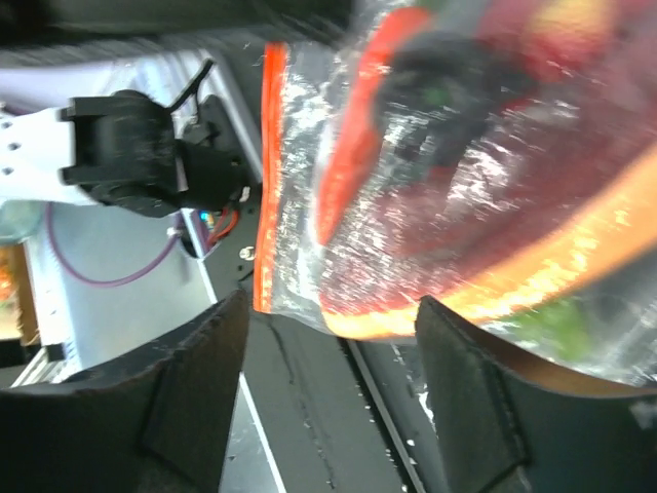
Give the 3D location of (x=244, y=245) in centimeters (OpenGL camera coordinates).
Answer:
(-8.5, 0.5, -39.0)

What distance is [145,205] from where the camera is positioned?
31.9 cm

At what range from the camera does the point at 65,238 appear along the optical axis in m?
0.66

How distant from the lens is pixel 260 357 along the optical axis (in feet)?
1.25

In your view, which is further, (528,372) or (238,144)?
(238,144)

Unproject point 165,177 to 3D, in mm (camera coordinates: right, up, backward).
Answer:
(-128, 56, -306)

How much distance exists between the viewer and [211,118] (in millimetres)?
424

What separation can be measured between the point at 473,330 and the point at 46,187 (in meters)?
0.31

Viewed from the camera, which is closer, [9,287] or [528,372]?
[528,372]

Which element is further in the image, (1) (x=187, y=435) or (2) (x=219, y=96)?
(2) (x=219, y=96)

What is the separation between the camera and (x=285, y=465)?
35.6 cm

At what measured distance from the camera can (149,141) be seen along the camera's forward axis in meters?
0.29

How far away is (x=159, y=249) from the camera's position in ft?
1.62

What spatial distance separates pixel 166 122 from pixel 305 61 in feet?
0.46

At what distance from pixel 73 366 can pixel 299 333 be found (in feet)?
1.56

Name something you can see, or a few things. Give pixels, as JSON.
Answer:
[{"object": "orange carrot", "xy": [359, 144]}, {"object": "bag", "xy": [462, 205]}]

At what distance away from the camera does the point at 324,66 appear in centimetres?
35.3

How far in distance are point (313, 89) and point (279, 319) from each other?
210 millimetres
